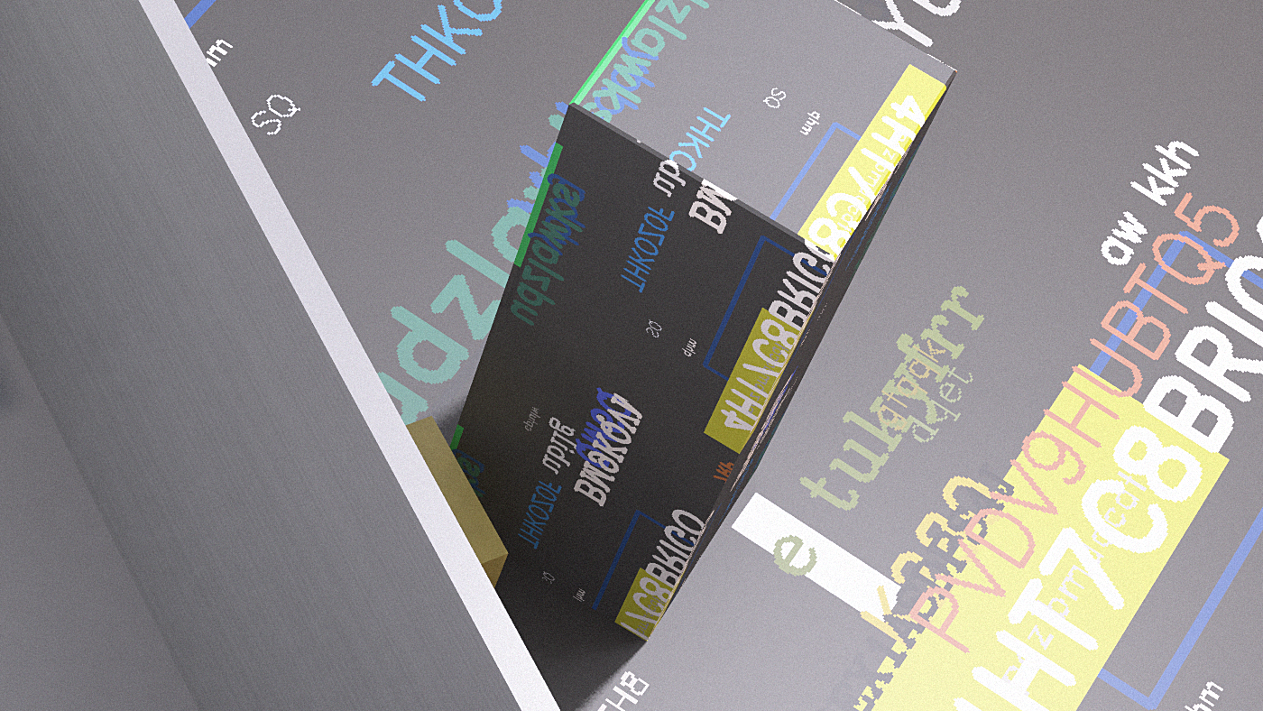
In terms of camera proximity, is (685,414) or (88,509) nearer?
(685,414)

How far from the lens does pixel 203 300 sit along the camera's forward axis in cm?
85.6

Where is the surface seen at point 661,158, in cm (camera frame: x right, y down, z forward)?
(0.7, -4.7, 84.9)

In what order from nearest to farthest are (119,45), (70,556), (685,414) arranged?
(119,45), (685,414), (70,556)

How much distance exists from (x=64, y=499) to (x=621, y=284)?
19.8 centimetres

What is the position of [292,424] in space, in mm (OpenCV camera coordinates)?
(-79, 16, 827)

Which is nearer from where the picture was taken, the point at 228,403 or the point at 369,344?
the point at 228,403

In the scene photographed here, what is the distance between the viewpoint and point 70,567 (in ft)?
3.248

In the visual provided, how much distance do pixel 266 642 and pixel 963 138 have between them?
1.115 feet

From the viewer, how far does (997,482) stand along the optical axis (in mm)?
1073

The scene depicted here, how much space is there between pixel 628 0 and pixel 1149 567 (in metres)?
0.246

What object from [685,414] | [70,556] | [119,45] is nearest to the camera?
[119,45]

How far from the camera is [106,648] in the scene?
38.57 inches

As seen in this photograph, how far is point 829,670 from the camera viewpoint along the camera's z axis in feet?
3.372

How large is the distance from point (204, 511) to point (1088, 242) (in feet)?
1.121

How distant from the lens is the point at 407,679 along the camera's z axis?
0.814 m

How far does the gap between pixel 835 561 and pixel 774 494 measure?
2.8 cm

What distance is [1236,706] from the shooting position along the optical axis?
1.051 metres

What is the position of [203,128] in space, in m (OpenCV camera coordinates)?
(-0.098, -0.052, 0.815)

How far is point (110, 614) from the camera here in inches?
38.78

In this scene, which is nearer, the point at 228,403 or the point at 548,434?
the point at 228,403

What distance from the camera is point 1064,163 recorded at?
1140mm

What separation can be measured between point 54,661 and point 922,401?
0.278m
